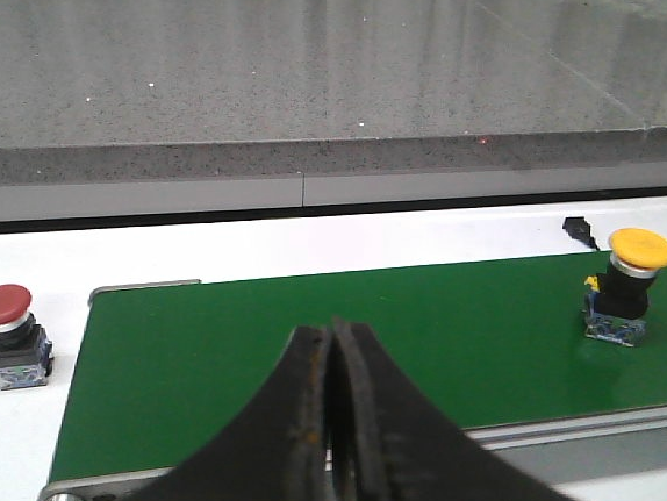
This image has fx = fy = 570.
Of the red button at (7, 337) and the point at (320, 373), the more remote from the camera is the red button at (7, 337).
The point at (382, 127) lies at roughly 59.7 cm from the camera.
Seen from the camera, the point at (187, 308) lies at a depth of 40.6 cm.
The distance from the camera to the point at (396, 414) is 8.2 cm.
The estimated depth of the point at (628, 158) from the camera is 64.2 cm.
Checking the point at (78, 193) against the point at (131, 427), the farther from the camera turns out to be the point at (78, 193).
